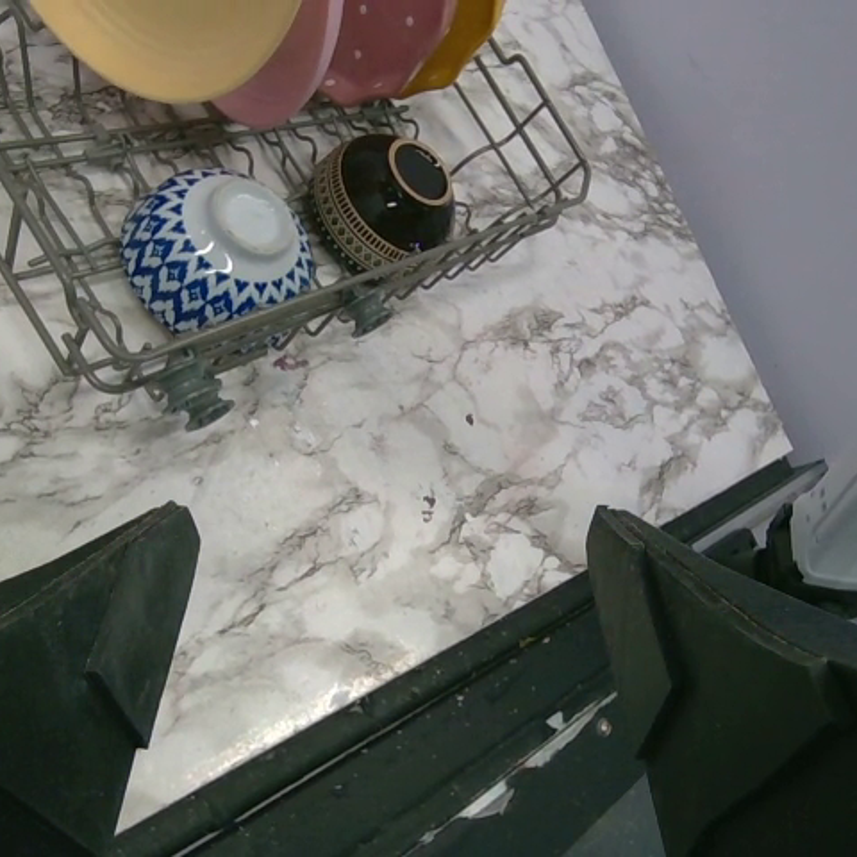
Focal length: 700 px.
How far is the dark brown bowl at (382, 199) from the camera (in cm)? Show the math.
True size ~ 9.6 cm
Edge pixels: (319, 218), (448, 175)
Size in the image = sqrt((448 - 319)**2 + (218 - 175)**2) = 136 px
Distance from the camera = focal length * true size / size in the image = 700 * 9.6 / 136 = 49.4 cm
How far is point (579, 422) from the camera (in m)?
0.602
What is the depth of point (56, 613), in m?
0.096
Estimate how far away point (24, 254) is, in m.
0.381
